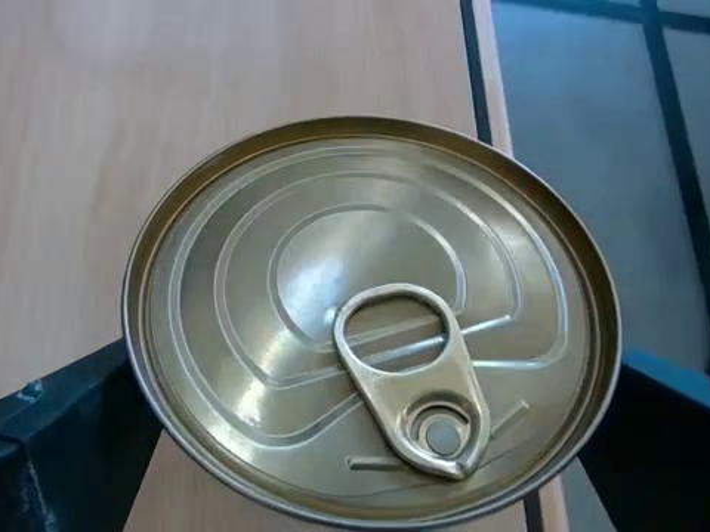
how long is the thing, the silver pull-tab lid at x=425, y=401
In inches, please.
Answer: 1.3 in
How far is the silver pull-tab lid at x=425, y=401 from me, looking through this camera (inches)?
Answer: 3.0 in
What does the silver pull-tab lid at x=425, y=401 measure across (inches)?
Answer: 0.7 in
